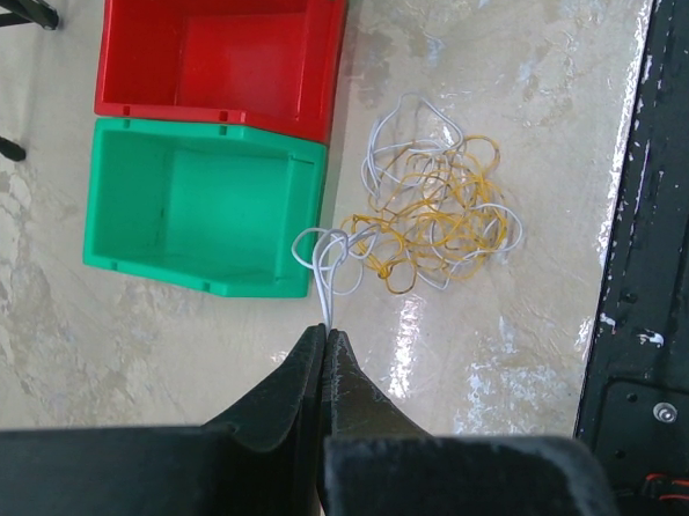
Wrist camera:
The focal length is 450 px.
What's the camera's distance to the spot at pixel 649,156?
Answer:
Depth: 29.2 cm.
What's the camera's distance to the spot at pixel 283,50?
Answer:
Depth: 38.1 cm.
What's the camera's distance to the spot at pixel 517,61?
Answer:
Depth: 32.1 cm.
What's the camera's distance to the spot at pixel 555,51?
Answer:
Depth: 31.2 cm.
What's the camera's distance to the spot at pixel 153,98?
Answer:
Depth: 39.3 cm.
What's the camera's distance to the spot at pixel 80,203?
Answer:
Depth: 47.4 cm.
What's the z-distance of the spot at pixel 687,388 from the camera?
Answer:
Around 28.7 cm.
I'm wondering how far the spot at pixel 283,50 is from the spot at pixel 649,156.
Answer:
roughly 28.8 cm
